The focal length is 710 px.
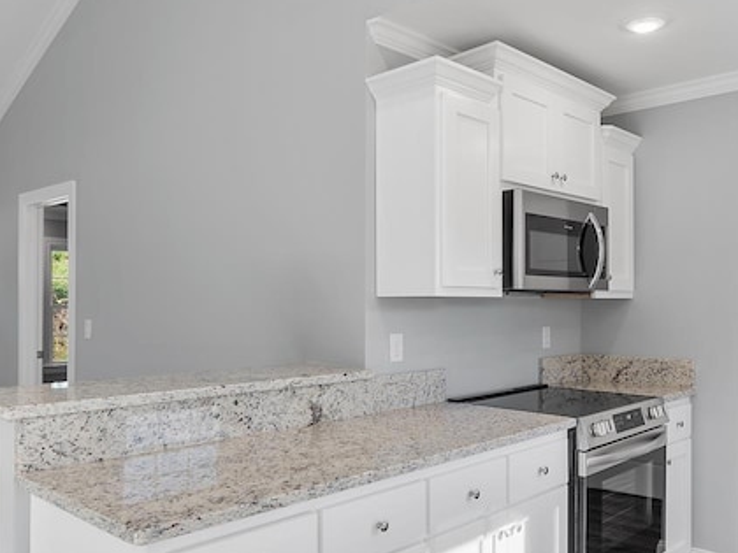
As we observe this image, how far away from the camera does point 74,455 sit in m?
1.99

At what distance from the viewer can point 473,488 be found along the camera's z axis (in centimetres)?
217

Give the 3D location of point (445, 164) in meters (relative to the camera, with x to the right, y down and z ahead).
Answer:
(0.28, -0.41, 2.60)

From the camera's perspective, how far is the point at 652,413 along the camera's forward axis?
302cm

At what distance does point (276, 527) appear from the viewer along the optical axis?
5.41 feet

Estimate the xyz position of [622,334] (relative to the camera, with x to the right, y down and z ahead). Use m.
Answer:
(1.37, 0.31, 3.74)

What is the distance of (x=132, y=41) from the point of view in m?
4.25

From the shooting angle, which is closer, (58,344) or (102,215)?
(102,215)

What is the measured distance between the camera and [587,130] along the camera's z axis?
3294mm

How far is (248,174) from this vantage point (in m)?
3.40

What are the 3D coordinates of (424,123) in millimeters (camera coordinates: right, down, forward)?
(207, -562, 2620)

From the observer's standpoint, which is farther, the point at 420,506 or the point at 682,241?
the point at 682,241

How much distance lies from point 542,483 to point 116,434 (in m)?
1.40

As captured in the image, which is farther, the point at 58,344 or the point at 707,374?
the point at 58,344

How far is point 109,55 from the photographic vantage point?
4449mm

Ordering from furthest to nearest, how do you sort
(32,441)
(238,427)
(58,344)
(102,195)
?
(58,344) > (102,195) > (238,427) > (32,441)

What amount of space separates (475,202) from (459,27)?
27.9 inches

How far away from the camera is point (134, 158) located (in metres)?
4.22

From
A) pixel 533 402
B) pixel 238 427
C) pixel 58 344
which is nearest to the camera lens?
pixel 238 427

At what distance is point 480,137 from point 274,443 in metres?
1.37

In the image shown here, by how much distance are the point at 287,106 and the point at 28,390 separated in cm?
161

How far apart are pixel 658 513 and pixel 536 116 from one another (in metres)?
1.79

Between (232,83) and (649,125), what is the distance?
2124 mm
